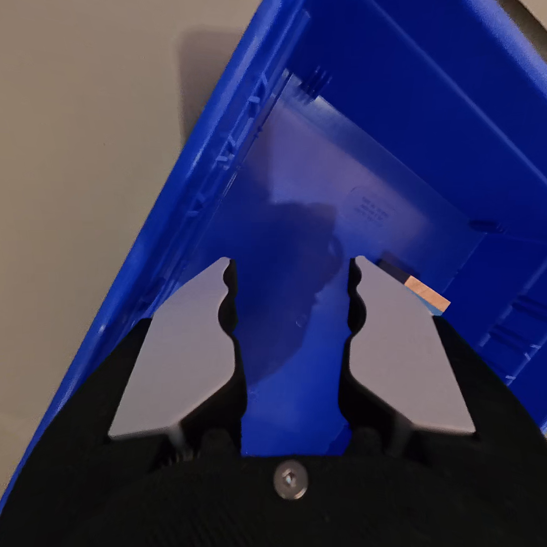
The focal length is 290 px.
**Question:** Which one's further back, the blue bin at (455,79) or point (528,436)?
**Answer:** Comparing how far the blue bin at (455,79) and point (528,436) are from the camera, the farther is the blue bin at (455,79).

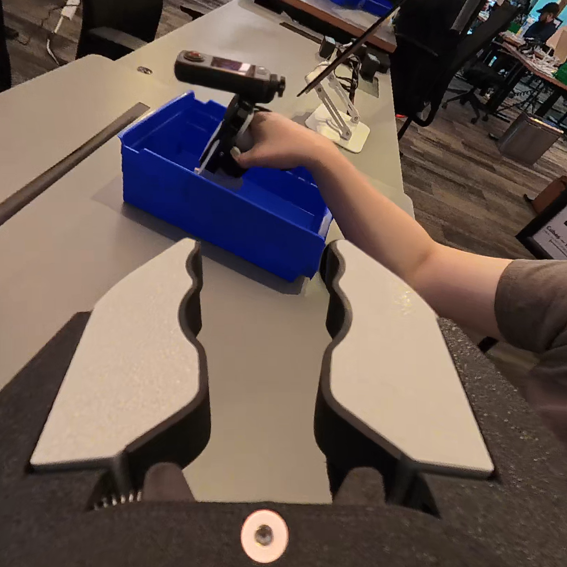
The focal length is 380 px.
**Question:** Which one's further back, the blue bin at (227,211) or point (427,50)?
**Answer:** Comparing how far the blue bin at (227,211) and point (427,50) are from the camera, the farther is point (427,50).

